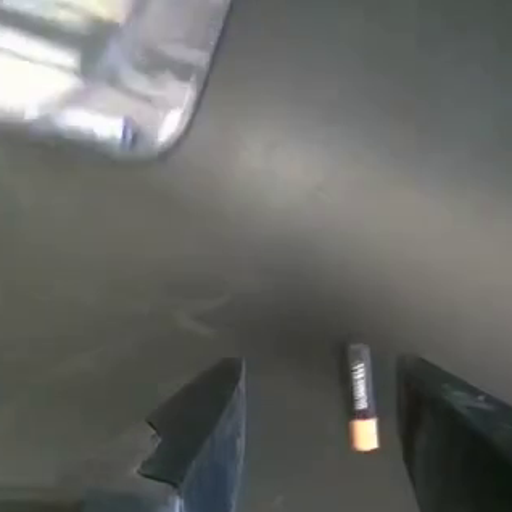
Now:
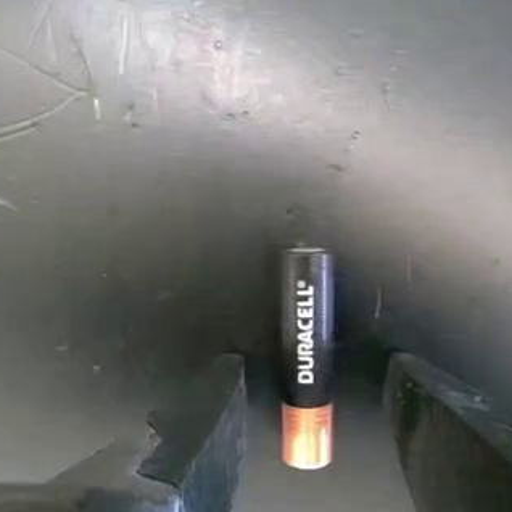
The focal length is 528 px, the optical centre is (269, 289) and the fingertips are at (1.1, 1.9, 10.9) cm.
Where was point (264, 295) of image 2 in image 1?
[339, 370]
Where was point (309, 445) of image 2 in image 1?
[366, 434]
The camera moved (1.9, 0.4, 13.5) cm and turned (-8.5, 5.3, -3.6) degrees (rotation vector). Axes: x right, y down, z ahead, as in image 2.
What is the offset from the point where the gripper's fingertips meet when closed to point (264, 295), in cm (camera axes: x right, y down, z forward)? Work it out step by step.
Same point in image 1: (339, 370)
Lens distortion: too large to triangulate
Estimated depth ≈ 10.4 cm
Right of the camera = (x − centre x) × depth / focal length = (264 − 269) × 10.4 / 528 = -0.1 cm
Down from the camera = (y − centre y) × depth / focal length = (295 − 289) × 10.4 / 528 = 0.1 cm
Offset = (right, down, depth) − fingertips = (-0.1, 0.1, 10.4) − (1.1, 1.9, 10.9) = (-1.2, -1.8, -0.5) cm
If I closed now, would that point be between the fingertips? maybe
